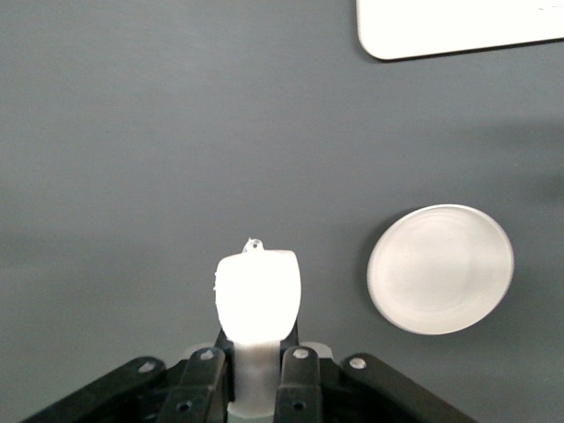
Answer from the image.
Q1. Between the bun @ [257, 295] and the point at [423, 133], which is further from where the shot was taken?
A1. The point at [423, 133].

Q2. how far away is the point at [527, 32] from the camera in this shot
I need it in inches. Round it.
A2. Approx. 16 in.

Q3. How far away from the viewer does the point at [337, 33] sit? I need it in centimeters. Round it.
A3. Approx. 43 cm.

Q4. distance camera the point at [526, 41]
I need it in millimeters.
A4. Approx. 417 mm.

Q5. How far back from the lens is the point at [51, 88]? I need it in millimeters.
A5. Approx. 463 mm.

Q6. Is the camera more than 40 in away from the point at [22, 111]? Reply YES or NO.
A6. NO.

